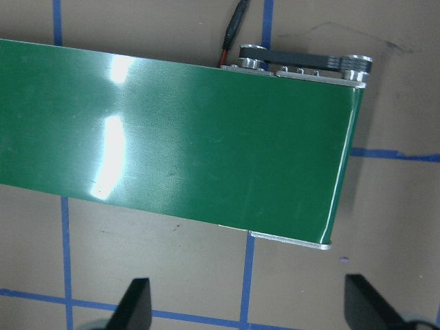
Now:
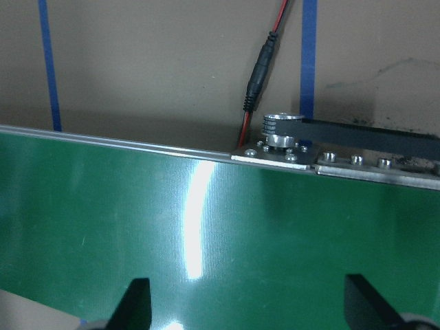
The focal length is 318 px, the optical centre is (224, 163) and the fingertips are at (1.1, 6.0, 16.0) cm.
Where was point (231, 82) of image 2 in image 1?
[213, 28]
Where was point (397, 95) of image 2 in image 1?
[321, 44]
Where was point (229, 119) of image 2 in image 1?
[210, 56]
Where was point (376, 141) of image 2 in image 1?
[311, 60]
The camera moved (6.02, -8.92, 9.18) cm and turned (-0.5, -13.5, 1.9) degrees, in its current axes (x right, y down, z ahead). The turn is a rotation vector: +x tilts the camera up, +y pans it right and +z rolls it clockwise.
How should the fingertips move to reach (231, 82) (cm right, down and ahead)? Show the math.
Same point in image 1: (213, 28)
Lens distortion: small
Corrected for the turn = (213, 28) rotated by (0.5, 13.5, -1.9) degrees = (284, 21)
Shift in y = 21 − 82 = -61 px
Pixels from centre = 21 − 163 = -142 px
Depth = (focal length × move down − pixels from centre × move ahead) / shift = (318 × (-8.92) − (-142) × 9.18) / (-61) = (-2836.56 − (-1303.56)) / (-61) = -1533 / (-61) = 25.1 cm
Right of the camera = (x − centre x) × depth / focal length = (231 − 224) × 25.1 / 318 = 0.6 cm
Down from the camera = (y − centre y) × depth / focal length = (82 − 163) × 25.1 / 318 = -6.4 cm
Offset = (right, down, depth) − fingertips = (0.6, -6.4, 25.1) − (1.1, 6.0, 16.0) = (-0.5, -12.4, 9.1) cm
If I closed now, would that point be between the fingertips? no
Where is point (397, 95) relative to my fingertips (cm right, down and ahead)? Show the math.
Same point in image 1: (321, 44)
Lens distortion: small
Corrected for the turn = (321, 44) rotated by (0.5, 13.5, -1.9) degrees = (407, 23)
Shift in y = 23 − 95 = -72 px
Pixels from centre = 23 − 163 = -140 px
Depth = (focal length × move down − pixels from centre × move ahead) / shift = (318 × (-8.92) − (-140) × 9.18) / (-72) = (-2836.56 − (-1285.2)) / (-72) = -1551.36 / (-72) = 21.5 cm
Right of the camera = (x − centre x) × depth / focal length = (397 − 224) × 21.5 / 318 = 11.7 cm
Down from the camera = (y − centre y) × depth / focal length = (95 − 163) × 21.5 / 318 = -4.6 cm
Offset = (right, down, depth) − fingertips = (11.7, -4.6, 21.5) − (1.1, 6.0, 16.0) = (10.6, -10.6, 5.5) cm
If I closed now, would that point be between the fingertips? no
